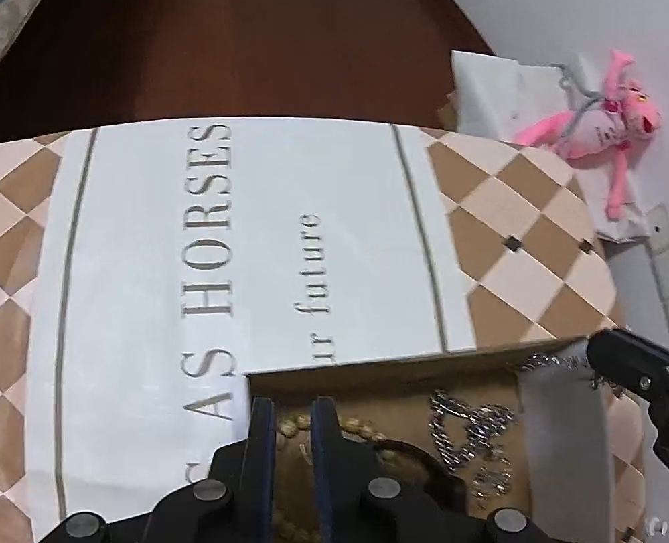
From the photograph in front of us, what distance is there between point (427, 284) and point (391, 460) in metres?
0.11

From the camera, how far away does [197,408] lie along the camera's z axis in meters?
0.20

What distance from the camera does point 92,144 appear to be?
24.9 cm

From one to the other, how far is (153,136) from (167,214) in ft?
0.23

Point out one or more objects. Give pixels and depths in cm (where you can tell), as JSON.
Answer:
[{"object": "white lettered panel", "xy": [217, 250], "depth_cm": 23.6}, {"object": "open cardboard box", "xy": [351, 370], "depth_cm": 16.4}, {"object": "wooden bead bracelet", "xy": [297, 430]}]

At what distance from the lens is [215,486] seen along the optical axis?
0.231 ft

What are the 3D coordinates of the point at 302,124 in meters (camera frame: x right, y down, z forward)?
(-0.022, -0.108, 0.289)

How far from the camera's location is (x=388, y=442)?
18.7 cm

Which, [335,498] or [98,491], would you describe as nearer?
[335,498]

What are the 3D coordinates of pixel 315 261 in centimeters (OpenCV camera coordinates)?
(-1.2, -0.6, 24.6)

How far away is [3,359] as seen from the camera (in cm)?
18.0

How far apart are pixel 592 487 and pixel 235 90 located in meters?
0.98

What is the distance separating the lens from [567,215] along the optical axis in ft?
1.03

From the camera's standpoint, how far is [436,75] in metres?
1.08

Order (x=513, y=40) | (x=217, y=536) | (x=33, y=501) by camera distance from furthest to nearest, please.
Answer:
(x=513, y=40), (x=33, y=501), (x=217, y=536)

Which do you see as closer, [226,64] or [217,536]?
[217,536]

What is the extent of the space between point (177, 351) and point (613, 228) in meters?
0.82

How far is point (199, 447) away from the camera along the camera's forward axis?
0.625ft
